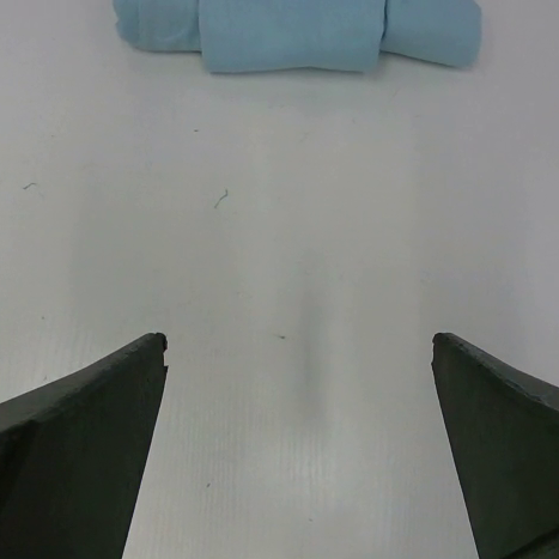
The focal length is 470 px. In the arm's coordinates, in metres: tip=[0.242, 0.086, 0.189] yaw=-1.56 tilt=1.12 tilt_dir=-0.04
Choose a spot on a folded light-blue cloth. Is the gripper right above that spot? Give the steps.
Folded light-blue cloth: pixel (293, 24)
Going straight down, the gripper lands at: (273, 370)
Error right in the image ≈ 0.009 m
Error up in the image ≈ 0.243 m
Image right, in the arm's axes = (cos(yaw), sin(yaw)) = (cos(-1.56), sin(-1.56)) = (0.011, -1.000)
Image up, in the arm's axes = (-sin(yaw), cos(yaw)) = (1.000, 0.011)
Move = error right × image right + error up × image up = 0.009 × (0.011, -1.000) + 0.243 × (1.000, 0.011) = (0.243, -0.006) m
New position = tip + move = (0.242, 0.086) + (0.243, -0.006) = (0.485, 0.080) m
Length of the move = √(0.243² + (-0.006)²) = 0.243 m
Lined up (within 0.02 m)? 0.243 ≥ 0.02, so no
